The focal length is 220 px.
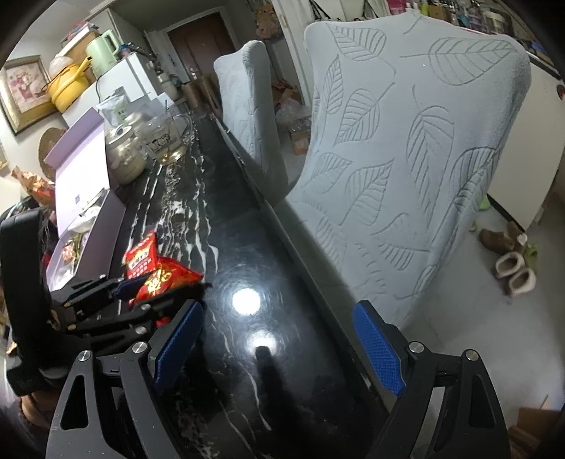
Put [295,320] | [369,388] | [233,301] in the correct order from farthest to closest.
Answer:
[233,301] > [295,320] > [369,388]

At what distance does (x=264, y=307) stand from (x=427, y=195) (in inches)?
10.37

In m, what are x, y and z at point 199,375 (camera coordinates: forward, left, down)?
(0.138, 0.061, 0.104)

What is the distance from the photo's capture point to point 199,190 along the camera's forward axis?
30.2 centimetres

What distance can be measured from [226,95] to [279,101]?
1383mm

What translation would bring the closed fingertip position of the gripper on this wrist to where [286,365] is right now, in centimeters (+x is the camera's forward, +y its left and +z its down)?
(0.1, -0.5, 4.8)

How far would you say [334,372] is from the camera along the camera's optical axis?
118 mm

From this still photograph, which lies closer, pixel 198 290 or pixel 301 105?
pixel 198 290

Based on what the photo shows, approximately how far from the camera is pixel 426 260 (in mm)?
274

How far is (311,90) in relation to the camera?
1582mm

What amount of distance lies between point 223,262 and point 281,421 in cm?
14.7

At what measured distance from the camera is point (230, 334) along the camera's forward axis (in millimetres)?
155

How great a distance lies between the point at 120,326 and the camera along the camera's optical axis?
103mm

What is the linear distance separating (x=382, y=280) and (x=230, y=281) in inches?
11.03

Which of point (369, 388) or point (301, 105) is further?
point (301, 105)

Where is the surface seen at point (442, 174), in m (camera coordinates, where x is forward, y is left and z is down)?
(0.218, -0.217, -0.088)

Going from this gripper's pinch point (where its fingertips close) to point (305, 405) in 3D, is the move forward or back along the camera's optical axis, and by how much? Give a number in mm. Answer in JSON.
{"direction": "back", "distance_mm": 20}

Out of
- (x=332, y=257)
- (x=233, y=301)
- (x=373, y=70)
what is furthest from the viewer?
(x=332, y=257)

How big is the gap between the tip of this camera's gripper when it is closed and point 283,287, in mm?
40

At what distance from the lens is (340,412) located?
0.10m

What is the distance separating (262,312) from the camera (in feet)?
0.53

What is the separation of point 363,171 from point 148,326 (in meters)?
0.37

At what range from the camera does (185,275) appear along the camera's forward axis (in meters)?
0.17

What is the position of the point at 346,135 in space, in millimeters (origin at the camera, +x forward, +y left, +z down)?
(362, -128, -200)

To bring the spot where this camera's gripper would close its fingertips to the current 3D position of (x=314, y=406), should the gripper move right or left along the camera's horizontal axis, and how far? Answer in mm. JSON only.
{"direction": "right", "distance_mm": 22}

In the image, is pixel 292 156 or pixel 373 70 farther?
pixel 292 156

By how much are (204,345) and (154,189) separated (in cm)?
34.0
